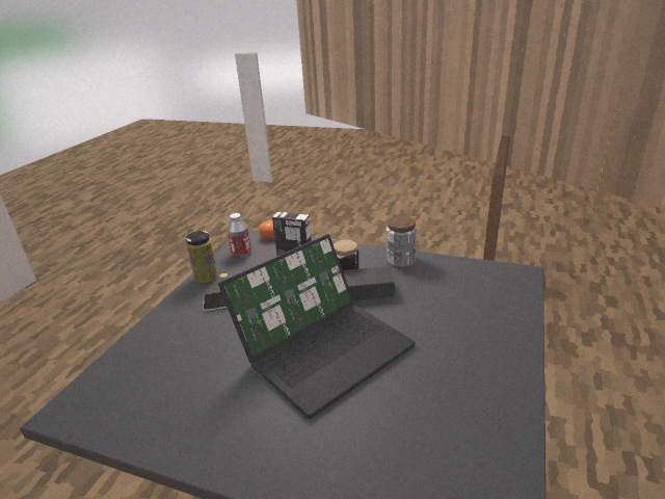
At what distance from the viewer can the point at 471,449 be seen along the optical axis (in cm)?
83.7

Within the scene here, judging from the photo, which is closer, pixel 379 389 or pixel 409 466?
pixel 409 466

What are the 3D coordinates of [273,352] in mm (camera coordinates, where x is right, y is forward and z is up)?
(-128, 1061, -225)

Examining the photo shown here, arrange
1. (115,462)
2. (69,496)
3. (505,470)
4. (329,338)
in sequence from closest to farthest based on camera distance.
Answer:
(505,470)
(115,462)
(329,338)
(69,496)

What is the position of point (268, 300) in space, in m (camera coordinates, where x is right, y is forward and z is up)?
(-0.141, 1.074, -0.113)

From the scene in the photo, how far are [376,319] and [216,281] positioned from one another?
0.479 meters

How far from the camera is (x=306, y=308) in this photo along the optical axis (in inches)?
44.30

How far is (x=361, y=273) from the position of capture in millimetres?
1259

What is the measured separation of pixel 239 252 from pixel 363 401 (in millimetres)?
661

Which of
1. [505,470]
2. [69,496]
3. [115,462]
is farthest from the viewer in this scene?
[69,496]

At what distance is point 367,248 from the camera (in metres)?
1.462

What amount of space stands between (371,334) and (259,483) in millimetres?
411

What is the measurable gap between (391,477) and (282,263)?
0.501 metres

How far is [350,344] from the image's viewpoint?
1.071m

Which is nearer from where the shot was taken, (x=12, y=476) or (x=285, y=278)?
(x=285, y=278)

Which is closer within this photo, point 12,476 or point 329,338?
point 329,338

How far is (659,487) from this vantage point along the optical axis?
5.668 feet

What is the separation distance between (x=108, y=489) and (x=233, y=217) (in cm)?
122.2

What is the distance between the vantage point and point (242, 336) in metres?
1.034

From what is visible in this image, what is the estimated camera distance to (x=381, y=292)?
1.230 meters

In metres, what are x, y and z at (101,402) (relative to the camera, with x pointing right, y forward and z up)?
(-0.464, 0.978, -0.307)

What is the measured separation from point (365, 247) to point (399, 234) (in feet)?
0.610

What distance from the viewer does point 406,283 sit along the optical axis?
1291 millimetres
